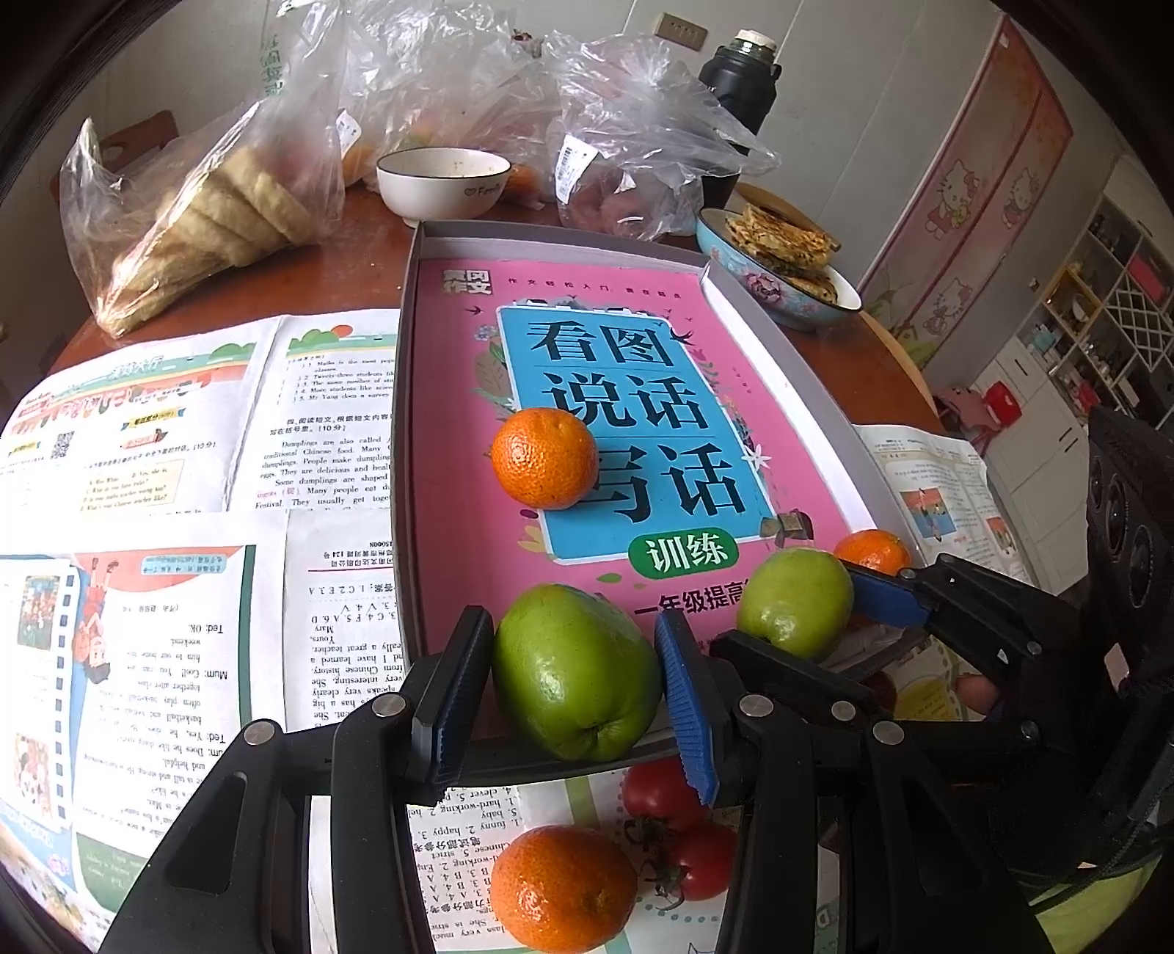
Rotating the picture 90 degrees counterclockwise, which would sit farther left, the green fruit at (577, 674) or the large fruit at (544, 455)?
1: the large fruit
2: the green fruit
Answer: 1
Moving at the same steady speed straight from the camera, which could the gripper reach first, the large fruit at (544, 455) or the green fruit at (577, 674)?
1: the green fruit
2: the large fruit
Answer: 1
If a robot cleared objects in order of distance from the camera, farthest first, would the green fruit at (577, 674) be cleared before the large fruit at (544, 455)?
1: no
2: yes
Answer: 1
